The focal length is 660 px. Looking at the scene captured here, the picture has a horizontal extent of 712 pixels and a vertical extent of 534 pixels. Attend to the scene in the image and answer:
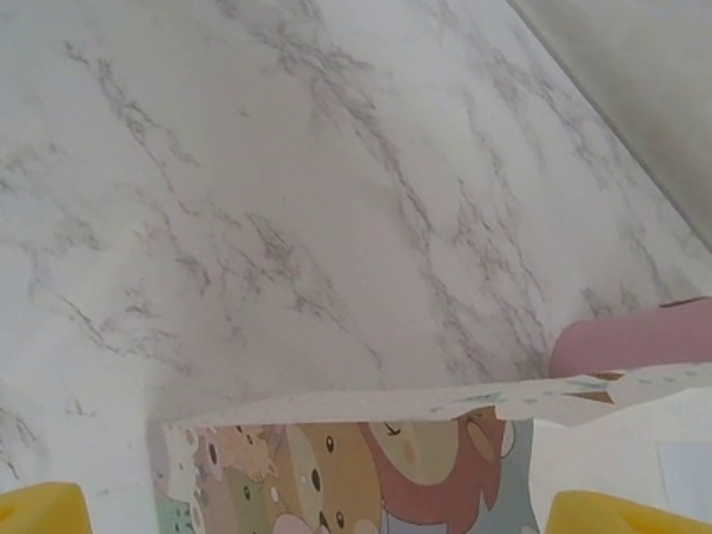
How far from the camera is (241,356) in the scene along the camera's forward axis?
1.263ft

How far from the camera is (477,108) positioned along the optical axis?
54.7 centimetres

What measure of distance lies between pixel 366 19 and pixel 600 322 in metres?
0.296

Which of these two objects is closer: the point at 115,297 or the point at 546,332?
the point at 115,297

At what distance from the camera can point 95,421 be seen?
330 millimetres

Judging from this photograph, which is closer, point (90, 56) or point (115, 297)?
point (115, 297)

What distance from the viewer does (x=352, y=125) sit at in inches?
18.53

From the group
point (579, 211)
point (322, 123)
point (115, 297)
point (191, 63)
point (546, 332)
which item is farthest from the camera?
point (579, 211)

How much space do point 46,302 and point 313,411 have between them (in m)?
0.182

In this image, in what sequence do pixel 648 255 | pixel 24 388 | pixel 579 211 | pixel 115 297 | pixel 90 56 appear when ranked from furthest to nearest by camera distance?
pixel 648 255 > pixel 579 211 > pixel 90 56 > pixel 115 297 > pixel 24 388

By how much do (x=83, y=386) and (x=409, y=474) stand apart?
0.232 metres

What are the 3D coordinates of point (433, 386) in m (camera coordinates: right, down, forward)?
(0.054, 0.084, 0.461)

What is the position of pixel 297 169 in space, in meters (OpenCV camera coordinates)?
(-0.039, -0.063, 0.436)

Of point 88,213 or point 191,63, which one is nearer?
point 88,213

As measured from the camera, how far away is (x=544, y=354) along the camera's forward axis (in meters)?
0.530

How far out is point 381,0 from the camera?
1.684 ft

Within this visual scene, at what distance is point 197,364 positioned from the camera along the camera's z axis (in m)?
0.368

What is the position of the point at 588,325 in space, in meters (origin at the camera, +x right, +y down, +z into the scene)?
(0.185, 0.048, 0.536)

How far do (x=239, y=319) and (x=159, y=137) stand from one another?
0.385 ft

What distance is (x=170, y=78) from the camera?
1.310ft

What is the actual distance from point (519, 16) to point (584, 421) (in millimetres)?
540

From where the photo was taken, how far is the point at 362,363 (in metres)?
0.431

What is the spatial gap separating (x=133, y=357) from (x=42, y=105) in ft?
0.479
